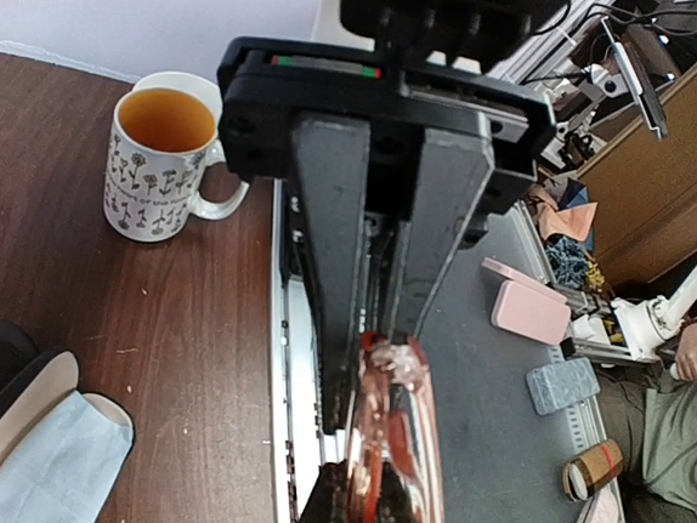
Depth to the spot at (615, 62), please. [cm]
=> 53.1 cm
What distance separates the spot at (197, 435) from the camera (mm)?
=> 287 mm
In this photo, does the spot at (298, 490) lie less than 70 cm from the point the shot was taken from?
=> yes
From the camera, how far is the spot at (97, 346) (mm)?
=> 281 mm
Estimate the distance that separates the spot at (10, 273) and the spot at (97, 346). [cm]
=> 10.4 cm
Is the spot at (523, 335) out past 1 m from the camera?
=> no
